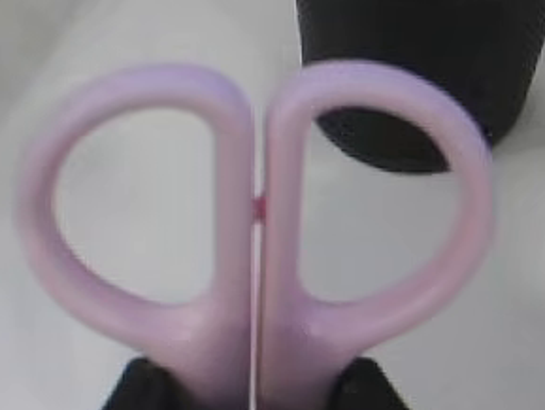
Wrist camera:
- Can you measure the surface at [442, 176] to the surface at [149, 376]?
Options: 13.9 inches | 8.6 inches | 5.3 inches | 22.6 inches
- 8.6 inches
- Depth of the surface at [442, 176] from the viewer?
Options: 6.5 inches | 12.4 inches
- 12.4 inches
- Tell me how far it is between the surface at [442, 12] and the surface at [513, 85].
Options: 2.6 inches | 1.3 inches
- 2.6 inches
- How long would a straight line from the surface at [511, 358] to the surface at [398, 142] be?
Options: 0.9 inches | 0.5 inches | 3.0 inches | 1.7 inches
- 3.0 inches
- When you look at this photo, can you tell me which of the two, the surface at [149, 376] or the surface at [442, 12], is positioned farther away from the camera that took it?
Options: the surface at [442, 12] | the surface at [149, 376]
- the surface at [442, 12]
- How far back from the lens is the surface at [398, 142]?
Options: 5.5 inches | 11.9 inches | 55.0 inches | 25.5 inches
- 11.9 inches
